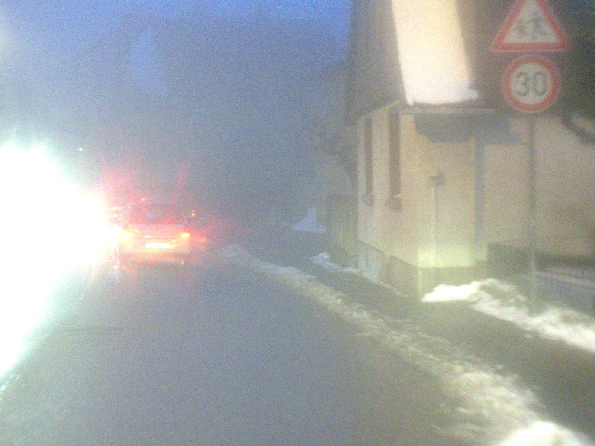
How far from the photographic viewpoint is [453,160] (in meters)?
16.4

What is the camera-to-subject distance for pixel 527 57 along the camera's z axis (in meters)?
13.1

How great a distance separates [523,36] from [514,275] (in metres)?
3.92

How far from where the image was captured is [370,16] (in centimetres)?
2209

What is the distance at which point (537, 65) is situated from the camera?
13045mm

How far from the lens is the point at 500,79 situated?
1312 cm

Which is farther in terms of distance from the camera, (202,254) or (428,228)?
(202,254)

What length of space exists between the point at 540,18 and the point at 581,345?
343 cm

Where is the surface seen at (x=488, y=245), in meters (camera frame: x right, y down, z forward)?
(2.47, 0.29, 16.44)

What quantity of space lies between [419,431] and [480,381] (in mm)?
1796

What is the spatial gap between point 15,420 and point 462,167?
29.0 feet

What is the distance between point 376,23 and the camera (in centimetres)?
2148

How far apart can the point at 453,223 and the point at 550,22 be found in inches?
158

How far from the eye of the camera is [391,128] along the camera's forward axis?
19946 millimetres

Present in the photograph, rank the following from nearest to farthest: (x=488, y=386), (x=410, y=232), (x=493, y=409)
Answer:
(x=493, y=409) < (x=488, y=386) < (x=410, y=232)

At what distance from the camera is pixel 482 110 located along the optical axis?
1320 centimetres

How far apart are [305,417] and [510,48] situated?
18.8ft

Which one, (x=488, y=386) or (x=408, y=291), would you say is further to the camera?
(x=408, y=291)

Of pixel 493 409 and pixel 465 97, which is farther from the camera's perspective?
pixel 465 97

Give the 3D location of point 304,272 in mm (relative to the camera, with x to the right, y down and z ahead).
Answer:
(122, 910, 23357)

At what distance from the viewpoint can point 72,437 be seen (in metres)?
8.12

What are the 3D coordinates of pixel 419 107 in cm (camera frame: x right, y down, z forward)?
(154, -144, 1601)

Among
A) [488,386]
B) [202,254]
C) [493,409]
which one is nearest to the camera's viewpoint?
[493,409]
